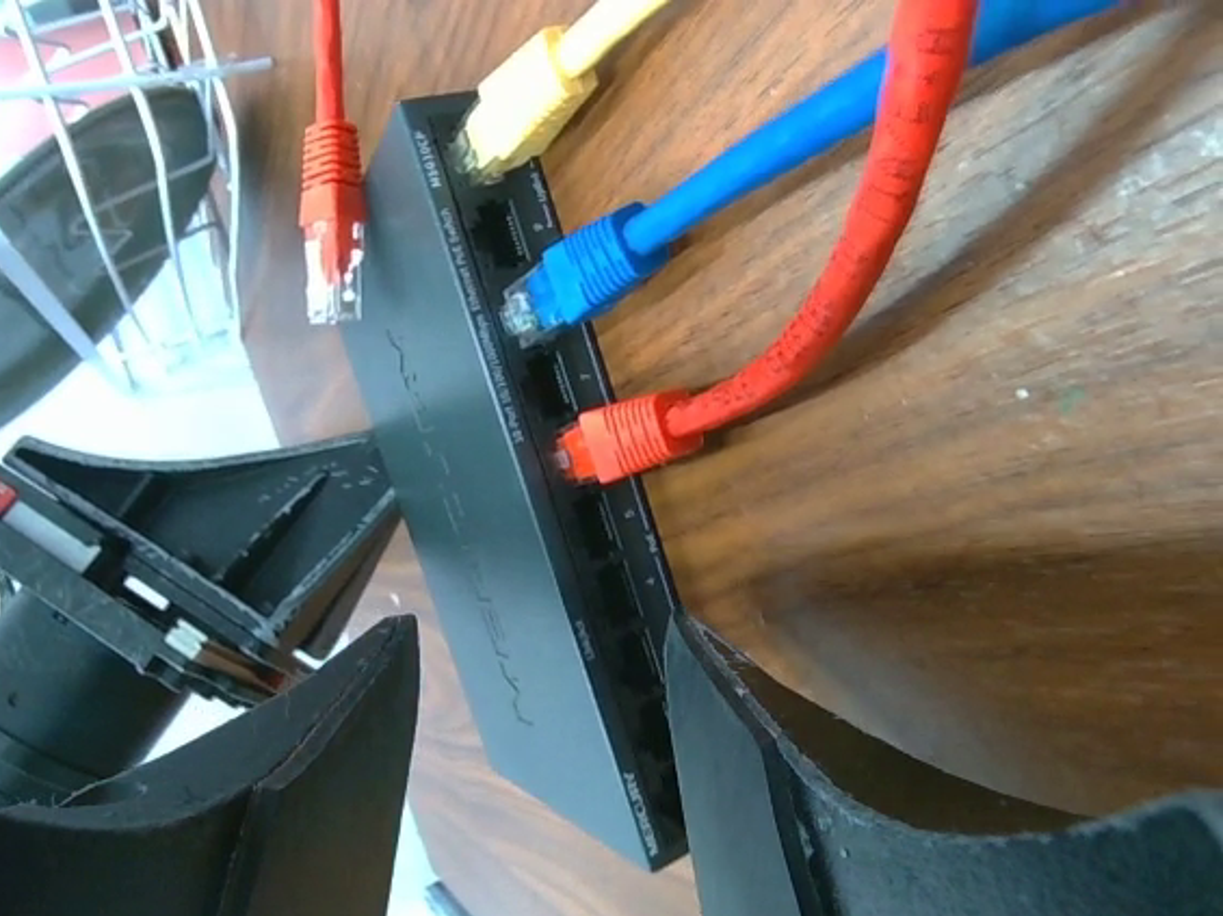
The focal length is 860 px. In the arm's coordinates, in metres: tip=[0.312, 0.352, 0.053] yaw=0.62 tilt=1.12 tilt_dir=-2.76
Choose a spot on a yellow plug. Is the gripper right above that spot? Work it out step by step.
Yellow plug: pixel (542, 85)
Spot straight below the gripper: (712, 574)
Error right in the picture ≈ -0.037 m
Error up in the picture ≈ 0.079 m
Picture right, in the arm's axes = (cos(yaw), sin(yaw)) = (cos(0.62), sin(0.62)) = (0.814, 0.581)
Picture up, in the arm's axes = (-sin(yaw), cos(yaw)) = (-0.581, 0.814)
Move = error right * picture right + error up * picture up = -0.037 * (0.814, 0.581) + 0.079 * (-0.581, 0.814) = (-0.076, 0.043) m
New position = tip + move = (0.312, 0.352) + (-0.076, 0.043) = (0.236, 0.395) m
Distance to move = sqrt((-0.076)^2 + 0.043^2) = 0.087 m
Lined up (within 0.02 m)? 0.087 >= 0.02, so no
